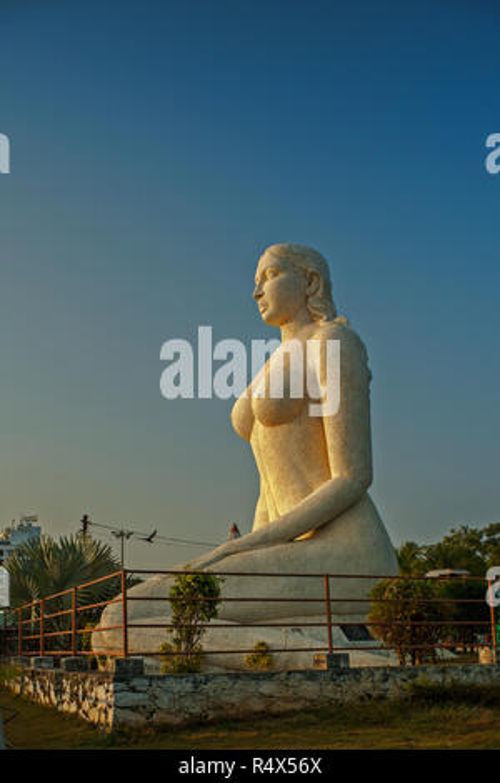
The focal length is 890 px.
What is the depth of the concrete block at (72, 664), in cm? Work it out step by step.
Edges: (60, 664), (88, 664)
True size ≈ 31.0 cm
Size in pixels = 88 − 60 = 28 px
Distance = focal length × true size / size in pixels = 890 × 31.0 / 28 = 985.4 cm
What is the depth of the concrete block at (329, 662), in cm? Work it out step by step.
Edges: (312, 661), (349, 660)
True size ≈ 34.9 cm
Size in pixels = √((349 − 312)² + (661 − 660)²) = 37 px
Distance = focal length × true size / size in pixels = 890 × 34.9 / 37 = 839.5 cm
